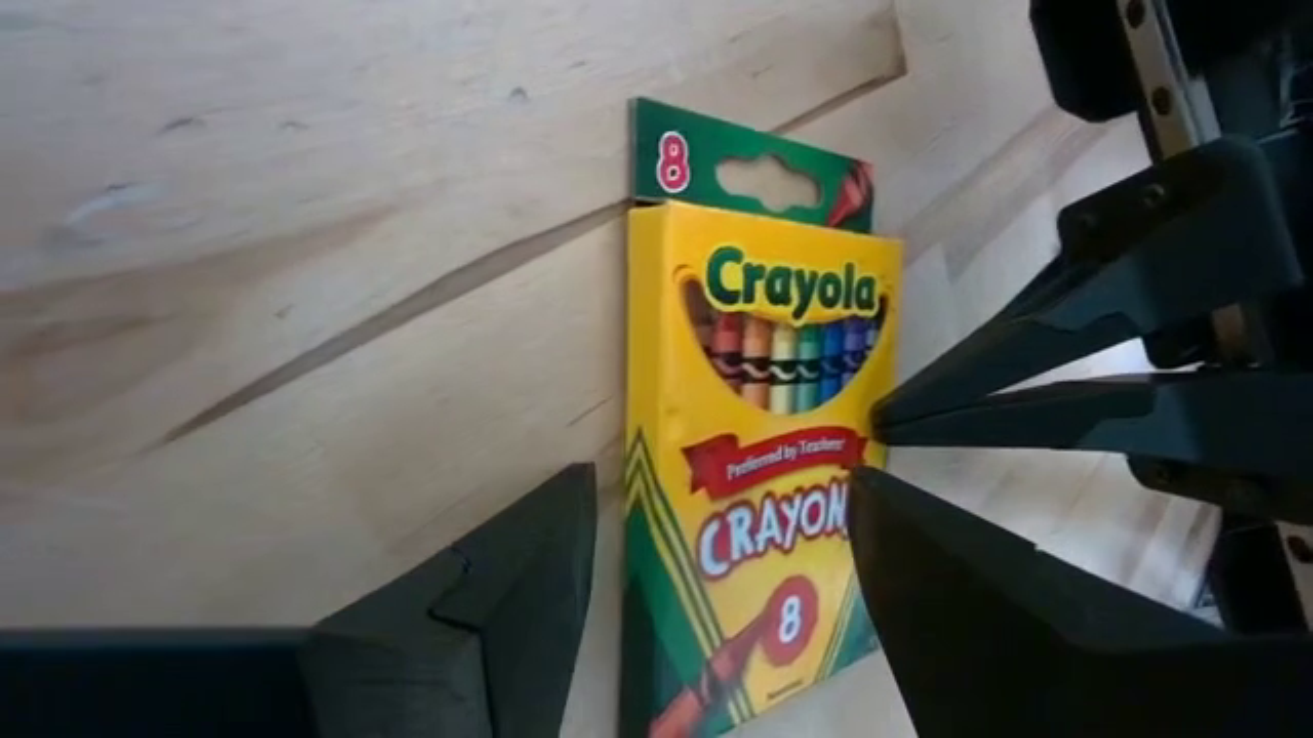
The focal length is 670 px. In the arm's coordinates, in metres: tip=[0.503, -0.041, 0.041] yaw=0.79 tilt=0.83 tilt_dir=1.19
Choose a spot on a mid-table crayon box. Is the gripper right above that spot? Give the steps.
Mid-table crayon box: pixel (764, 288)
Spot straight below the gripper: (685, 483)
Error right in the image: about 0.019 m
Error up in the image: about 0.035 m
Image right, in the arm's axes = (cos(yaw), sin(yaw)) = (cos(0.79), sin(0.79)) = (0.704, 0.710)
Image up, in the arm's axes = (-sin(yaw), cos(yaw)) = (-0.710, 0.704)
Move = error right * image right + error up * image up = 0.019 * (0.704, 0.710) + 0.035 * (-0.710, 0.704) = (-0.011, 0.038) m
Target = tip + move = (0.503, -0.041) + (-0.011, 0.038) = (0.492, -0.003) m
Distance to move = sqrt((-0.011)^2 + 0.038^2) = 0.040 m
Lined up (within 0.02 m)? 0.040 >= 0.02, so no
